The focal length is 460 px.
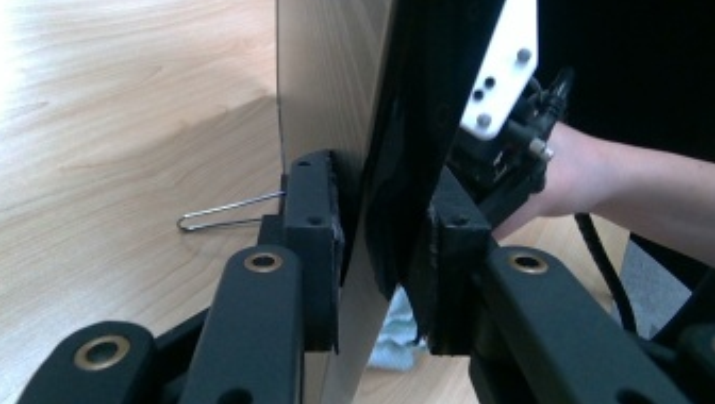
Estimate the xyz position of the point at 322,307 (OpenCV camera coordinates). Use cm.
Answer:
(-0.6, 1.8, 8.1)

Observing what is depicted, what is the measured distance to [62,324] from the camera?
0.222 metres

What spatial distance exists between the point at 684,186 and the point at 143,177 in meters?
0.349

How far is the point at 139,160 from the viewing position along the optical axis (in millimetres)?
303

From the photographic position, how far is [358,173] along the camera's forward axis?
0.083m

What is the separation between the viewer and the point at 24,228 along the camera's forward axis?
0.241 meters

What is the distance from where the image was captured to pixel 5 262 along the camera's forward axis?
0.226 meters

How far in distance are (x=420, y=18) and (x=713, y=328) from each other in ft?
0.189

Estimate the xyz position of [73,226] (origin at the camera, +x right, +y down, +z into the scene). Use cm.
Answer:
(-16.5, 1.4, 25.4)

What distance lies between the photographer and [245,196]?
1.066 ft

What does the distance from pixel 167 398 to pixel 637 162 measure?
0.316m

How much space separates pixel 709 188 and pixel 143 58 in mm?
422

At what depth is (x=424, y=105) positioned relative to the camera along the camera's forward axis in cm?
7.1

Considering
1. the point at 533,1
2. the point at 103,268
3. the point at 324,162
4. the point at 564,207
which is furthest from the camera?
the point at 564,207

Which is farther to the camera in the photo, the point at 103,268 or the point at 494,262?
the point at 103,268

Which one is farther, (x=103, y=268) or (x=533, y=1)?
(x=103, y=268)

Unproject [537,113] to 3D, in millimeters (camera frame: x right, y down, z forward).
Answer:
(76, -38, 202)

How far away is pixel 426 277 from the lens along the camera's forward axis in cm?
8.4

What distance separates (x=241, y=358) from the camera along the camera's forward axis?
55 millimetres

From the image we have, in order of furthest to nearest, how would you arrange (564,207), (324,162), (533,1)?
(564,207) > (533,1) > (324,162)

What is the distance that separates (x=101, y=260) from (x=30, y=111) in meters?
0.126

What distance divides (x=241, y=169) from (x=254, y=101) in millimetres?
85

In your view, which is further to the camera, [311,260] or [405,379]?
[405,379]
